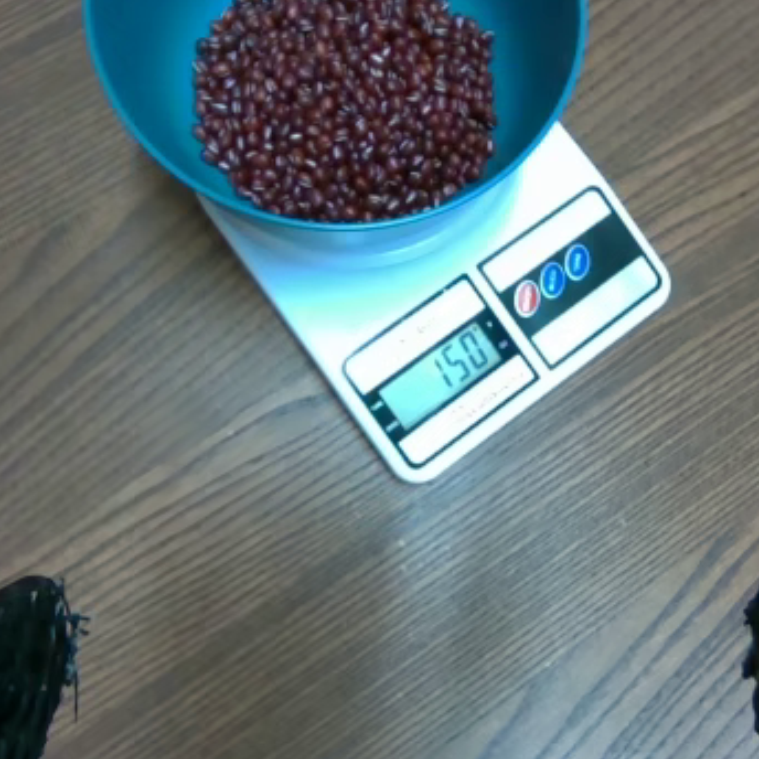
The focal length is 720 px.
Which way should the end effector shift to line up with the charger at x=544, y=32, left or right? Not in frame
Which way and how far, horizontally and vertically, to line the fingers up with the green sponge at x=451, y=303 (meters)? Not in the image
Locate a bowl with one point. x=142, y=56
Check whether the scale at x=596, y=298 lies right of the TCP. Yep
